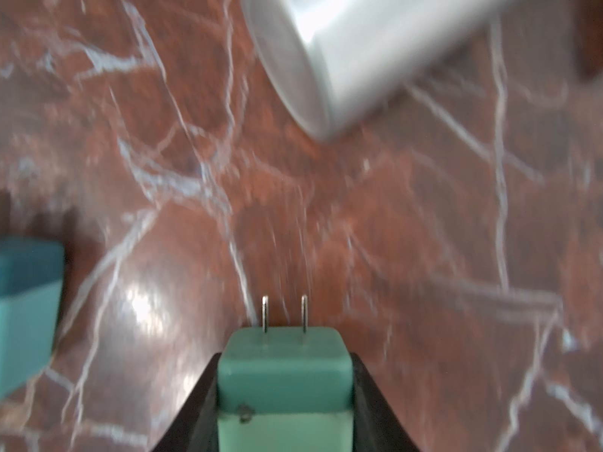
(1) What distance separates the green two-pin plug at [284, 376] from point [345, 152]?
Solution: 7.7 centimeters
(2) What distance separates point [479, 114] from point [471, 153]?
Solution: 1.5 centimeters
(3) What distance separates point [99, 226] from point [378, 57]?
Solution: 11.0 centimeters
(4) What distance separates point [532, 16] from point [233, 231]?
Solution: 14.4 centimeters
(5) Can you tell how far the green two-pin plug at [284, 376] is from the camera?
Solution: 7.6 centimeters
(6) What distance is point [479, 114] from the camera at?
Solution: 10.5 centimeters
